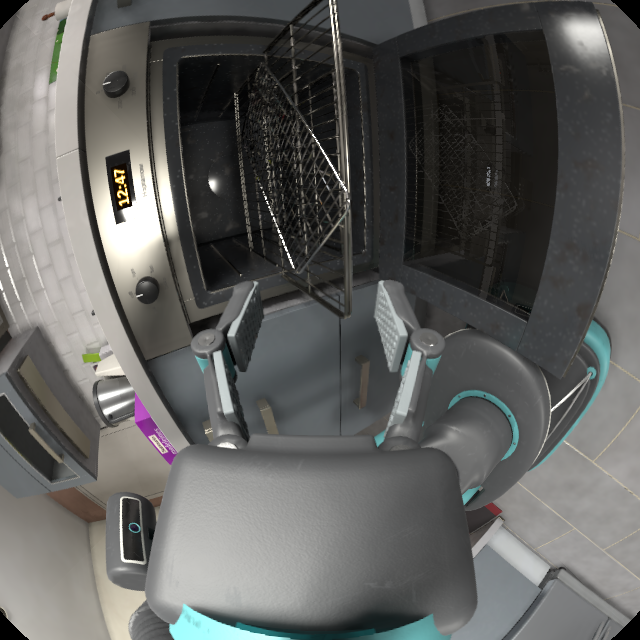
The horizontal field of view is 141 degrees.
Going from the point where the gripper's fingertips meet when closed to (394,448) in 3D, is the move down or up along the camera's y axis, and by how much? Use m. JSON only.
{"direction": "down", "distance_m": 0.040}

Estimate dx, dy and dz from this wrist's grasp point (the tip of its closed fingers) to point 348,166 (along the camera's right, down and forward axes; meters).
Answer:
(0.033, -0.170, 0.125)

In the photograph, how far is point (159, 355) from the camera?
0.41m

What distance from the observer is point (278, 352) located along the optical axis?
563 millimetres

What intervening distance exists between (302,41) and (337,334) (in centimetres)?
70.8

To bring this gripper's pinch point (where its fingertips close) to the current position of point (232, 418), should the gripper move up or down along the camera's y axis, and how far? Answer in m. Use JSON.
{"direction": "down", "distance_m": 0.037}

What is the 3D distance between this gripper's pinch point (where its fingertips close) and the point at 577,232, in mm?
357

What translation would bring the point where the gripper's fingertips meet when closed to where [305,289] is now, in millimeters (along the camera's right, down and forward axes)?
(-25, -49, 325)

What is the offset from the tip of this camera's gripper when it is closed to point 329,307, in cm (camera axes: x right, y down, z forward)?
(1.5, -1.4, 25.9)

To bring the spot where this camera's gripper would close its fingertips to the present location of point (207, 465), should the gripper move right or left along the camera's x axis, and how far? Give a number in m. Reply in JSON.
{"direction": "left", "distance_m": 0.025}

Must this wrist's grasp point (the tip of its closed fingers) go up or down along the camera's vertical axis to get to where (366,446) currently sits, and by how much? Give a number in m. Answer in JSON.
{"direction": "down", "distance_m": 0.036}

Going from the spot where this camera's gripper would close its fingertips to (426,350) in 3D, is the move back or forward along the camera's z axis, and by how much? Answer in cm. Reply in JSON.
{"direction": "back", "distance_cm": 4.2}

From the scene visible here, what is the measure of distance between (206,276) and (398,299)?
52.1 cm

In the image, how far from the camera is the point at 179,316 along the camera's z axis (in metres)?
0.41

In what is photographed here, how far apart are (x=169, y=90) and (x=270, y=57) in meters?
0.18

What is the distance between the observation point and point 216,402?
3.07 inches

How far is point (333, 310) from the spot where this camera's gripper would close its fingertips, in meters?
0.25

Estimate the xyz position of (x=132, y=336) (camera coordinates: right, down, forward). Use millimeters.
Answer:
(-330, 29, 376)

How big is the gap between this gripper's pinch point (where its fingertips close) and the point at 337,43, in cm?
31.4

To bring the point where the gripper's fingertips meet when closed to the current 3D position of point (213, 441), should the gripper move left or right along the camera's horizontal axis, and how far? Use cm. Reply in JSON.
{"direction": "left", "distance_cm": 3.0}
